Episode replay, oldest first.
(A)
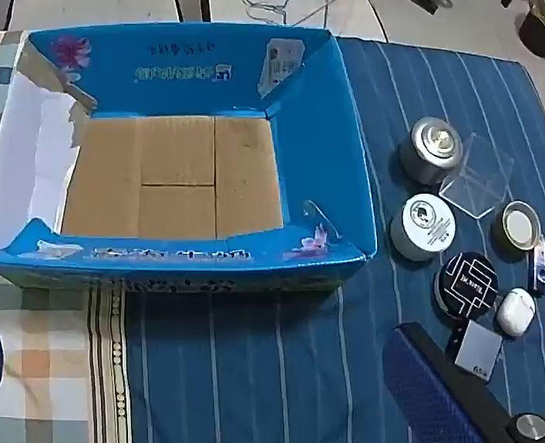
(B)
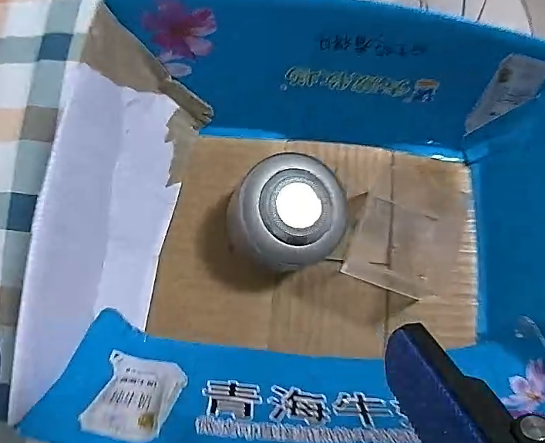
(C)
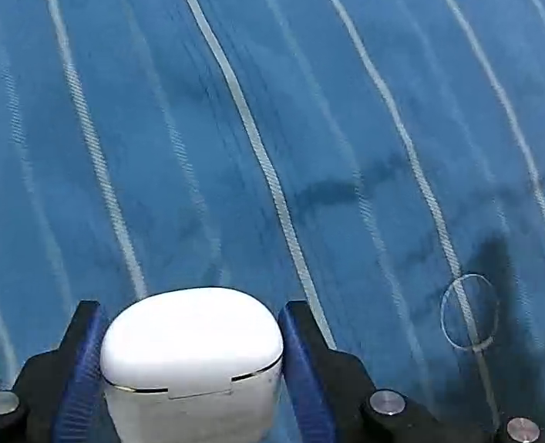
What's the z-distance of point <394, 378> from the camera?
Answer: About 231 millimetres.
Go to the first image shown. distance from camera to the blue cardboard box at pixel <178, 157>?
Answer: About 521 millimetres.
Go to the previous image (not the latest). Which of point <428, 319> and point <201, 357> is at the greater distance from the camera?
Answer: Point <428, 319>.
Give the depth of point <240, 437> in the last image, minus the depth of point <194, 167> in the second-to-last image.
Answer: -230 millimetres.
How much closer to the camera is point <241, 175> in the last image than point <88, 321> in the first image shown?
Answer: 208 millimetres.
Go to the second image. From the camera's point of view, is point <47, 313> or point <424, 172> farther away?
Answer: Point <424, 172>.
